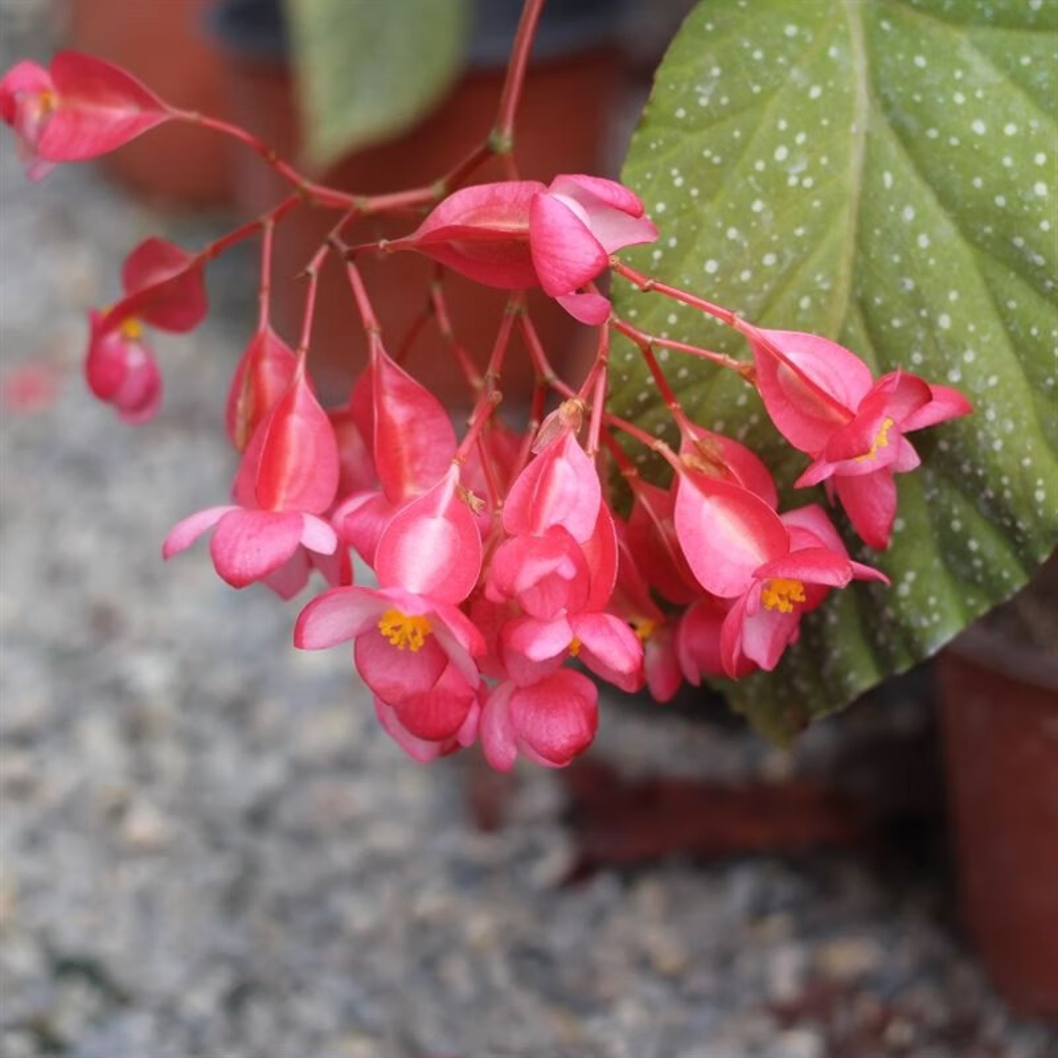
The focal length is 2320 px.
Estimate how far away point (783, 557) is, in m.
0.339
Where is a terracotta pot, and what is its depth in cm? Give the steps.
Position in the image: (409, 168)
Opposite edges: (277, 306), (618, 83)
Size in pixels = sqrt((618 - 277)**2 + (306 - 83)**2) = 407 px
Real size ~ 14.0 cm
Distance from the camera = focal length * real size / size in pixels = 2320 * 14.0 / 407 = 79.8 cm
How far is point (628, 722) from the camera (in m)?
0.661
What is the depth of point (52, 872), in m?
0.589
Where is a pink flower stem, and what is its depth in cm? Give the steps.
Position in the image: (273, 162)
Opposite edges: (173, 110), (347, 208)
Size in pixels = sqrt((347 - 173)**2 + (208 - 110)**2) = 200 px
Real size ~ 3.3 cm
Distance from the camera = focal length * real size / size in pixels = 2320 * 3.3 / 200 = 38.3 cm
